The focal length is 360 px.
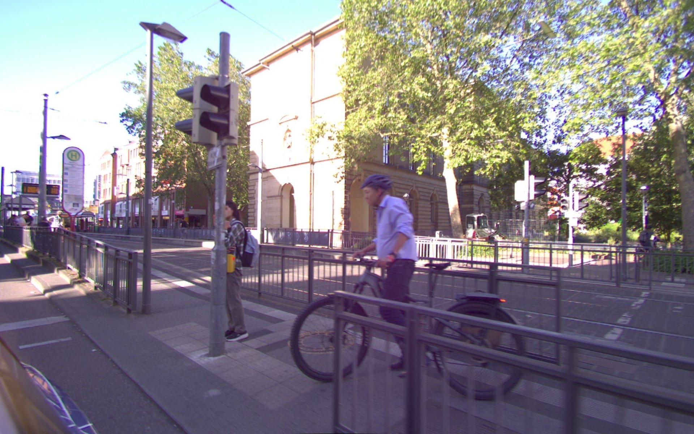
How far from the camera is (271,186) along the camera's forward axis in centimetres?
3109

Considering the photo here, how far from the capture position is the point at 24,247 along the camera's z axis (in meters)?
15.6

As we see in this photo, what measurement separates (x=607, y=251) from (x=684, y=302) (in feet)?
6.38

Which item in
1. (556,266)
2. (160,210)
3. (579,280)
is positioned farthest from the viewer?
(160,210)

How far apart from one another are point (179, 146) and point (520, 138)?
3781cm

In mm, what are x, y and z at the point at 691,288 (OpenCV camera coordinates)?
(9312, 1881, 9602)

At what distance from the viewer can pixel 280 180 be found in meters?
30.3

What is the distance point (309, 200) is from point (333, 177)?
267 inches

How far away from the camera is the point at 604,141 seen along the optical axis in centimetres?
1469

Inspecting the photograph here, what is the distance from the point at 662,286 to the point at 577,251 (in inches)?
105

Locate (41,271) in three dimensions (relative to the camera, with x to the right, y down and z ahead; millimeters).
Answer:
(-8107, 1451, 9743)

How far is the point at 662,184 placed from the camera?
24.6 meters

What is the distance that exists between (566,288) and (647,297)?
4.66 feet

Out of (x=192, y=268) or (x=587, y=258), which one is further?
(x=192, y=268)

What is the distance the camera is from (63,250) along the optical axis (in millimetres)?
9550

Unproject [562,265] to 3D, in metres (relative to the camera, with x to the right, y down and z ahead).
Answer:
(1.97, 0.43, 3.21)

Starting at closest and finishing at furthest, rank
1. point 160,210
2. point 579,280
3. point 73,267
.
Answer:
point 73,267, point 579,280, point 160,210

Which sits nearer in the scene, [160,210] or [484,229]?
[484,229]

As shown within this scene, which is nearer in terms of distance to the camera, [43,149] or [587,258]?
[587,258]

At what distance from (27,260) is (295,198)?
1790 cm

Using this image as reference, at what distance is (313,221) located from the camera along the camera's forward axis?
90.6 ft

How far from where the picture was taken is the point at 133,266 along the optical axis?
969cm

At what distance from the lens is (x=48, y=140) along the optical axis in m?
14.7
